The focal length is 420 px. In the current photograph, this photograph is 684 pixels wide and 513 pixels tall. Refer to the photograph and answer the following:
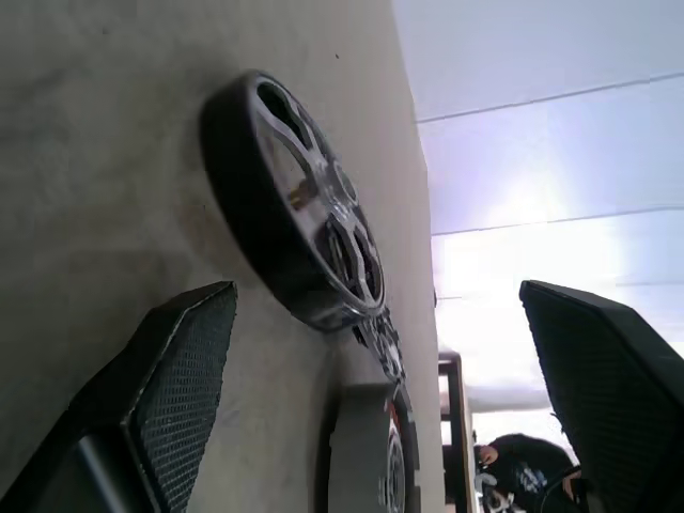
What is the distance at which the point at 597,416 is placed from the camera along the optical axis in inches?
2.86

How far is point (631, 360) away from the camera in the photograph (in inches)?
2.53

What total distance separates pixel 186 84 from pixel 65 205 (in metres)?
0.053

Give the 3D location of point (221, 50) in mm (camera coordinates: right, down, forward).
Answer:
(-40, -67, 132)

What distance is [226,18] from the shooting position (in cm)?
13.8

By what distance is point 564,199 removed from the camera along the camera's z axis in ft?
2.917

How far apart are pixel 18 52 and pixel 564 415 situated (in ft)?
0.397

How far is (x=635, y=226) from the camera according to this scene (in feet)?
2.942

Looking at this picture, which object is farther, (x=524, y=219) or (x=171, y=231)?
(x=524, y=219)

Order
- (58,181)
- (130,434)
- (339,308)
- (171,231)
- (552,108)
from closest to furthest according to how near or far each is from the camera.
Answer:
(130,434), (58,181), (171,231), (339,308), (552,108)

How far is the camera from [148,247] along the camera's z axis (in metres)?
0.095

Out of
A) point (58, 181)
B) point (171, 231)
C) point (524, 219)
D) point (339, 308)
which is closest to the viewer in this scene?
point (58, 181)

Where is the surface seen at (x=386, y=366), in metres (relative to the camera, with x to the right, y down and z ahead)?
(0.019, 0.050, 0.203)

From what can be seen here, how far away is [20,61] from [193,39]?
57 millimetres

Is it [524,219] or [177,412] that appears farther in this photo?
[524,219]

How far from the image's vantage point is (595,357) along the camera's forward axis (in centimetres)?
7.3

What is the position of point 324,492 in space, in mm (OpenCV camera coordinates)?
(-10, 98, 178)

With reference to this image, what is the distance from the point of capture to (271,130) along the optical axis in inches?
4.90

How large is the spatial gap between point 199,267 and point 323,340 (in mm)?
98

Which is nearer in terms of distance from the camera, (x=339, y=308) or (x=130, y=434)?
(x=130, y=434)

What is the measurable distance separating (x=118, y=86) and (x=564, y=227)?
1.004m

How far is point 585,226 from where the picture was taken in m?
0.927
